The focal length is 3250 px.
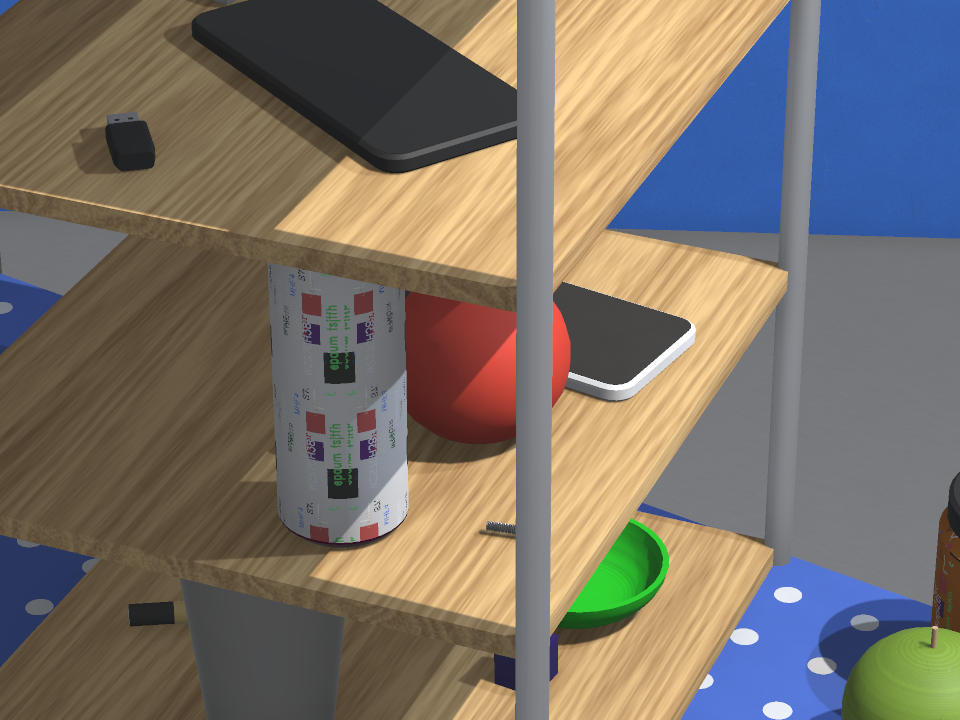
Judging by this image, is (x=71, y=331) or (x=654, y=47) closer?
(x=654, y=47)

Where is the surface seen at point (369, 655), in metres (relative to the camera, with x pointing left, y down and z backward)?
(0.051, 0.137, -1.504)

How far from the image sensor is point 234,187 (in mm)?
1242

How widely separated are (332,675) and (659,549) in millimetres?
196

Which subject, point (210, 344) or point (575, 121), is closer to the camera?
point (575, 121)

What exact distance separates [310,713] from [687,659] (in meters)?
0.189

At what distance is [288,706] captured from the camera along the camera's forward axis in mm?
1409

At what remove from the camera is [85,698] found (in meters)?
1.476

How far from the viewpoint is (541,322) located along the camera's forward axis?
1.170 metres

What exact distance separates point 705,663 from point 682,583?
0.064 m

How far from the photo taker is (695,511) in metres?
3.286

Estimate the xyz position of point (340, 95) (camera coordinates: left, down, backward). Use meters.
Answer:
(0.055, -0.105, -1.292)

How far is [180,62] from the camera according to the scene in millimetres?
1338

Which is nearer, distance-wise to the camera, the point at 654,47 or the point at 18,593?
the point at 654,47

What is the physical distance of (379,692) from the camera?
1.479m

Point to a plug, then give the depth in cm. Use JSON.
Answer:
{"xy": [129, 142], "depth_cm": 125.6}

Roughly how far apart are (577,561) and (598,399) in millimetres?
125

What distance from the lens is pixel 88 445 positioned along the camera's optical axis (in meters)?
1.373
